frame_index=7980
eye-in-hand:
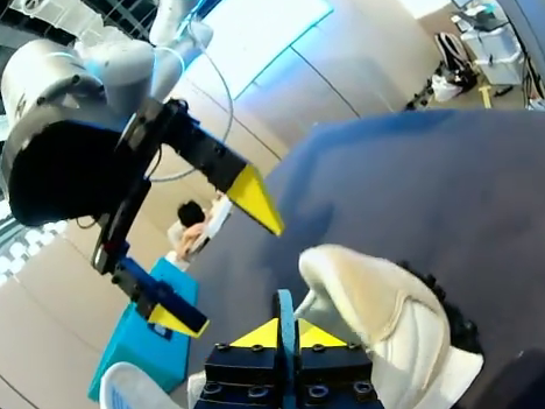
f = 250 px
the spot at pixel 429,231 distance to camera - 0.196 m
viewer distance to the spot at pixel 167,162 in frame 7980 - 2.279 m
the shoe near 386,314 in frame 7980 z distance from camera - 0.074 m
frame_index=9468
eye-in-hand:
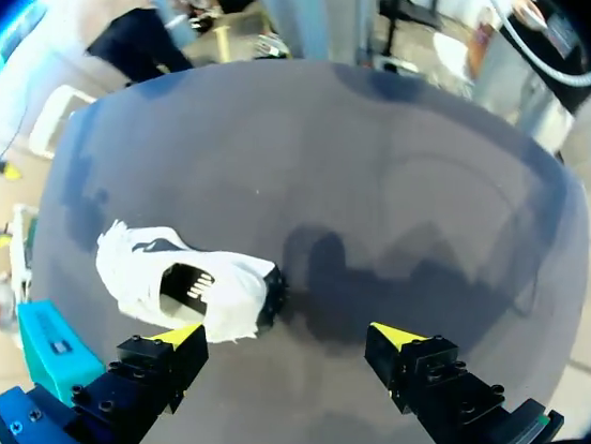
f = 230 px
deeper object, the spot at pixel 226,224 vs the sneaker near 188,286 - the spot at pixel 226,224
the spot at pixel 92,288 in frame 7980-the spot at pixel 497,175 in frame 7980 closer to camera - the spot at pixel 497,175 in frame 7980
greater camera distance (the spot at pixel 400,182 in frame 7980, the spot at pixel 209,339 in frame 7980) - the spot at pixel 209,339 in frame 7980
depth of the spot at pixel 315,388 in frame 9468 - 0.220 m
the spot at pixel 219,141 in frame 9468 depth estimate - 0.302 m
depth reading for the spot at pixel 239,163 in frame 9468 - 0.289 m
